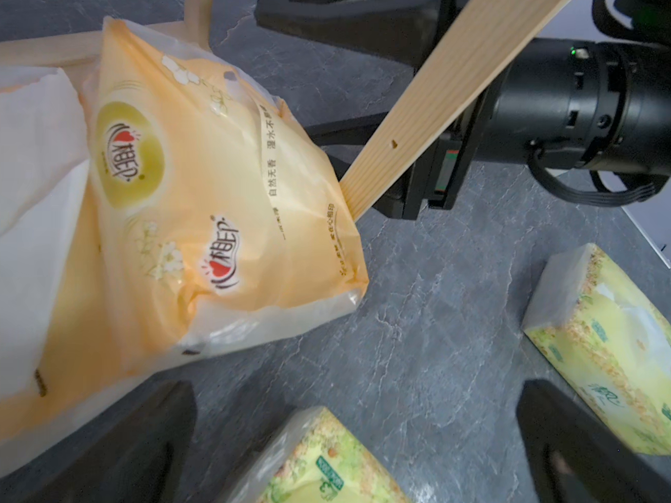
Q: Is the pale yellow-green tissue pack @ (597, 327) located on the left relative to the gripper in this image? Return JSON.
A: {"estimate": false}
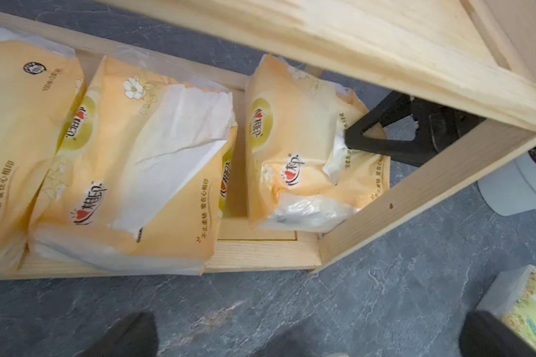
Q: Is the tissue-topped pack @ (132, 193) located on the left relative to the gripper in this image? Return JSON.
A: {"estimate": true}
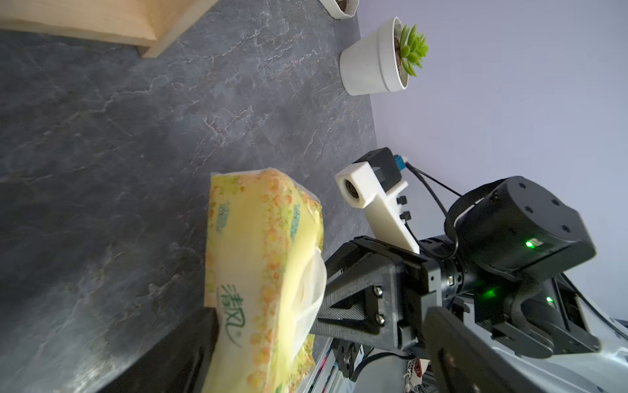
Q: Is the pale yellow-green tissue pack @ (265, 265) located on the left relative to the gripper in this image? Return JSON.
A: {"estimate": true}
